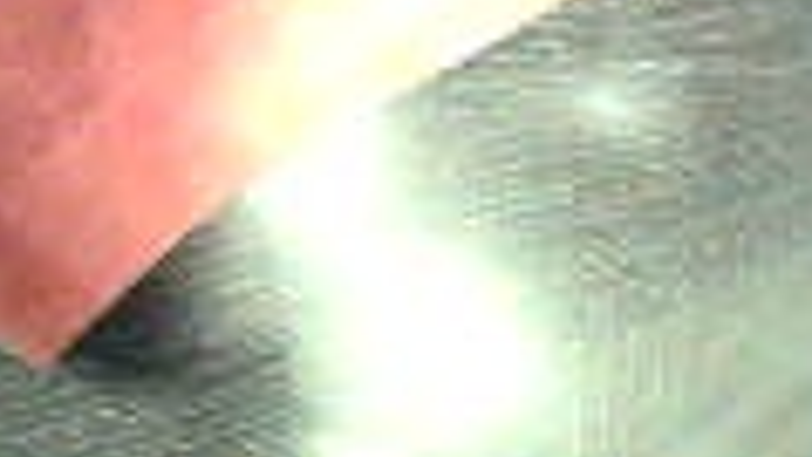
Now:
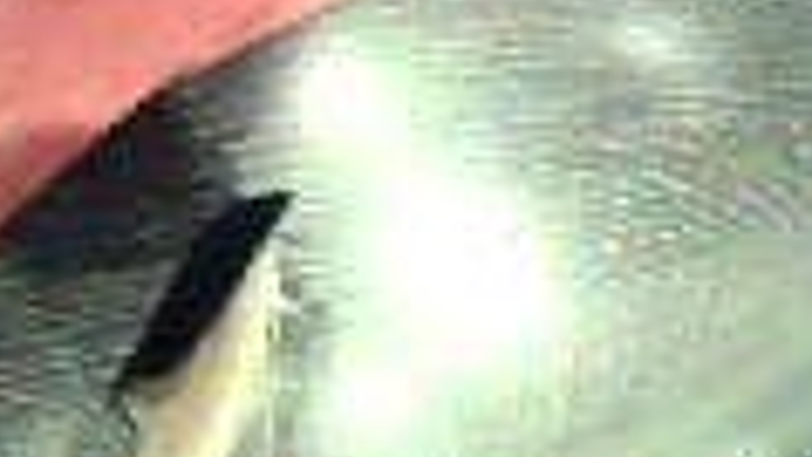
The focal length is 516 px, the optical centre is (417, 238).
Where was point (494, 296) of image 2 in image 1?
[500, 369]
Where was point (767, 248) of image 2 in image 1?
[741, 292]
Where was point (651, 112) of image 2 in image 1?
[619, 181]
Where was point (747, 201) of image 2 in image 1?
[717, 252]
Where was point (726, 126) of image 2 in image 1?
[688, 185]
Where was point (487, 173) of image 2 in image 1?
[483, 257]
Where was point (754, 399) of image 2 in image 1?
[748, 430]
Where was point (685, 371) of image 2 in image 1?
[680, 415]
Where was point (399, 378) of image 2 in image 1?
[421, 453]
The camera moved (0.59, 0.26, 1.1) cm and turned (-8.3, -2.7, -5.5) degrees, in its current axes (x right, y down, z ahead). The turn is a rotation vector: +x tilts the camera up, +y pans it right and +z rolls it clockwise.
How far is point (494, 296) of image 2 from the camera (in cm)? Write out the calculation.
In image 1: (500, 369)
Lens distortion: small
Corrected for the turn = (500, 369) rotated by (8.3, 2.7, 5.5) degrees = (513, 301)
Parallax in x = 513 − 494 = 19 px
Pixels from centre = 513 − 417 = 96 px
Depth = (focal length × move right − pixels from centre × move ahead) / parallax = (516 × 0.59 − 96 × 1.1) / 19 = (304.44 − 105.6) / 19 = 198.84 / 19 = 10.5 cm
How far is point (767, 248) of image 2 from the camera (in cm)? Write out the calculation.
In image 1: (741, 292)
Lens distortion: too large to triangulate
Depth ≈ 12.6 cm
